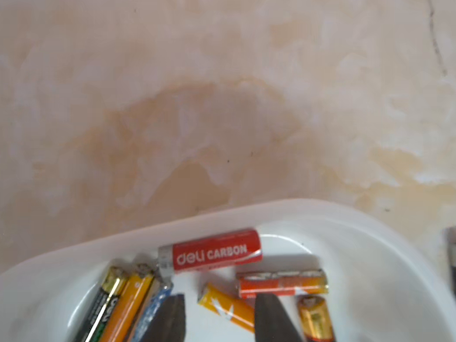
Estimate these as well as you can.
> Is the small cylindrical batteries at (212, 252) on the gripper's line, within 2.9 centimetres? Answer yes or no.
yes
